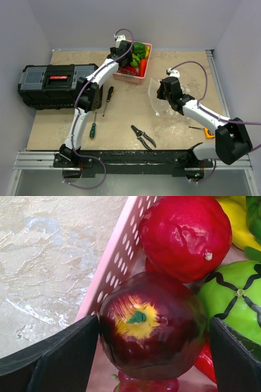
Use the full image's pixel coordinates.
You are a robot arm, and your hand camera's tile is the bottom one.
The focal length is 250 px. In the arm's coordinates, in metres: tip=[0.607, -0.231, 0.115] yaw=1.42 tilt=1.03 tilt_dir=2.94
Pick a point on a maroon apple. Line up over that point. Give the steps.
Maroon apple: at (149, 340)
Where the gripper would land: (153, 321)
Error right in the picture ≈ -0.003 m
Error up in the picture ≈ -0.011 m
Picture right, in the arm's axes = (cos(yaw), sin(yaw)) = (cos(1.42), sin(1.42)) = (0.150, 0.989)
Picture up, in the arm's axes = (-sin(yaw), cos(yaw)) = (-0.989, 0.150)
Move = error right × picture right + error up × picture up = -0.003 × (0.150, 0.989) + (-0.011) × (-0.989, 0.150) = (0.010, -0.005) m
New position = tip + move = (0.607, -0.231) + (0.010, -0.005) = (0.617, -0.236) m
Length of the move = √(0.010² + (-0.005)²) = 0.011 m
Lined up to begin with (within 0.02 m)? 0.011 < 0.02, so yes
